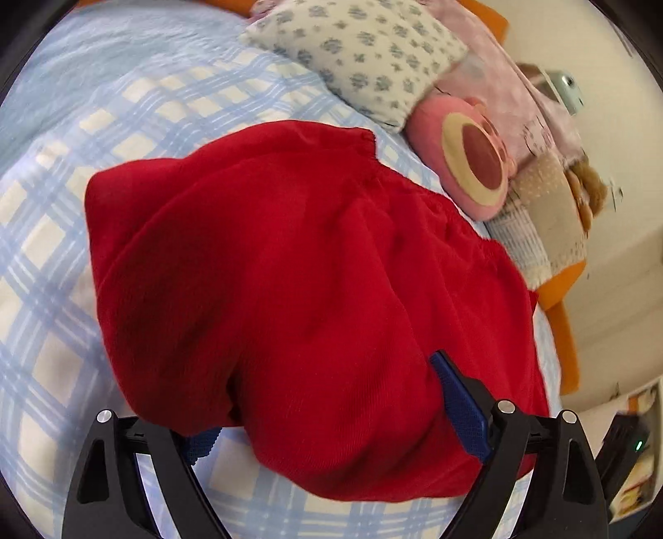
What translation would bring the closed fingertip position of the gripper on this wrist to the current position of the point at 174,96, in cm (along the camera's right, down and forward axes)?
(-14.8, -21.0, 2.1)

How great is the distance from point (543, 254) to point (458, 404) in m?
0.80

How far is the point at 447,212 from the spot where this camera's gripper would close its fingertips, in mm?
220

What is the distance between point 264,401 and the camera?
2.86 inches

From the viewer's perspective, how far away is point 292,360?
0.258ft

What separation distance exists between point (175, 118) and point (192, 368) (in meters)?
0.21

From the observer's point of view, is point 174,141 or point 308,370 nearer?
point 308,370

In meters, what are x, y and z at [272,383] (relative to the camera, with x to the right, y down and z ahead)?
(-0.019, 0.030, 0.074)

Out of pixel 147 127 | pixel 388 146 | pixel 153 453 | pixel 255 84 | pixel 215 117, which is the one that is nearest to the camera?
pixel 153 453

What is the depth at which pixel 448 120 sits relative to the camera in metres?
0.43

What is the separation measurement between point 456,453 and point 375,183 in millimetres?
210

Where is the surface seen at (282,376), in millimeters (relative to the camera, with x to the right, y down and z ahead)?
(-16, 28, 75)

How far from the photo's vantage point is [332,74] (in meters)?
0.35

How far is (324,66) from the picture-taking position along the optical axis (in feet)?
1.11

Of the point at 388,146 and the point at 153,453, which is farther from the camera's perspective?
the point at 388,146

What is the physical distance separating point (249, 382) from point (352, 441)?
0.04m

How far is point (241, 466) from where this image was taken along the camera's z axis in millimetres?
96

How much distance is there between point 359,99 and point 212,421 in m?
0.52

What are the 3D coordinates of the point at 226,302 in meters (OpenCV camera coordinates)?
(-0.032, 0.005, 0.071)

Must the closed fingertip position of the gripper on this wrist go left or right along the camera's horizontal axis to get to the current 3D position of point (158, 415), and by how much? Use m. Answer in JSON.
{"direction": "left", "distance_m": 0.050}

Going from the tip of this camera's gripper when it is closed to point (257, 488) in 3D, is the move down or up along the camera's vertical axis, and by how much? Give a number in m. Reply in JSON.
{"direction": "down", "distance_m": 0.067}

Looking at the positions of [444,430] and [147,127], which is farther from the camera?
[147,127]

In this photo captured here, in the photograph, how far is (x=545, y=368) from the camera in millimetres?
634

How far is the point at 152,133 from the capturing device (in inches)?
5.17

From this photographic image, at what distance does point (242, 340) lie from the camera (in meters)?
0.07

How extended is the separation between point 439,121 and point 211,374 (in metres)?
0.59

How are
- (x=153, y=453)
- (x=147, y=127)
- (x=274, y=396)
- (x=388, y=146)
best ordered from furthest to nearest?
(x=388, y=146), (x=147, y=127), (x=274, y=396), (x=153, y=453)
